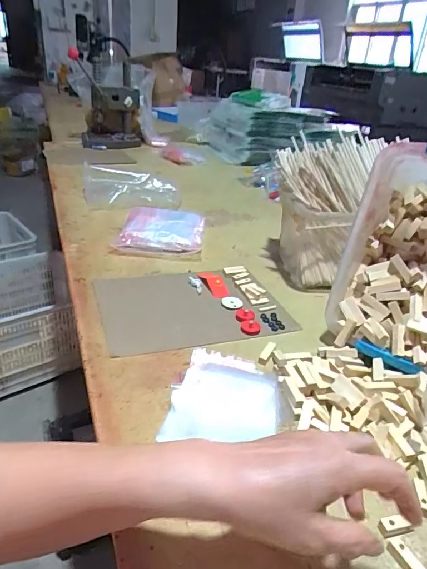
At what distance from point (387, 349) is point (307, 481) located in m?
0.33

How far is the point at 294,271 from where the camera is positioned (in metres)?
0.79

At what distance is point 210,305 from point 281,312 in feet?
0.38

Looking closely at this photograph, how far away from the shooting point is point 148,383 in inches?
19.68

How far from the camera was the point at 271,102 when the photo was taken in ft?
5.99

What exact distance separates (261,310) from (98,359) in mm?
272

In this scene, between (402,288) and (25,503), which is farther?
(402,288)

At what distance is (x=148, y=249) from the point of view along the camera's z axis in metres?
0.84

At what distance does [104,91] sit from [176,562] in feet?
6.57

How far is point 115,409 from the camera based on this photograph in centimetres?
46.1

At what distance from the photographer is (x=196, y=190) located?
1335mm

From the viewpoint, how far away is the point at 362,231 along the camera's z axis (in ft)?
1.88

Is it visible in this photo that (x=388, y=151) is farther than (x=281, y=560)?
Yes

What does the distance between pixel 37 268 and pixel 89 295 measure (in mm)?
1360

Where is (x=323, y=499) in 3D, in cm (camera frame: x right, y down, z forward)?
(6.9, 13.5, 25.9)

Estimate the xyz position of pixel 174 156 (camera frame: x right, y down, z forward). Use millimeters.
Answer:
(-162, -536, 1733)

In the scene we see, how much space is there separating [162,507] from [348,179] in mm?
692

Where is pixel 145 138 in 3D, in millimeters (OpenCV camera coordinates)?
(-344, -743, 2101)

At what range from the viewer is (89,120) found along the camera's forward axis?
6.268 ft

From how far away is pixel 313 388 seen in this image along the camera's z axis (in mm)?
498

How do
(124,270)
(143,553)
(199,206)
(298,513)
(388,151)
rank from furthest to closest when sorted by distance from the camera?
(199,206), (124,270), (388,151), (143,553), (298,513)

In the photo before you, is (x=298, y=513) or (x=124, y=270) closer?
(x=298, y=513)

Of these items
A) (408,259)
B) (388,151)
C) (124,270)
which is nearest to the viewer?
(388,151)
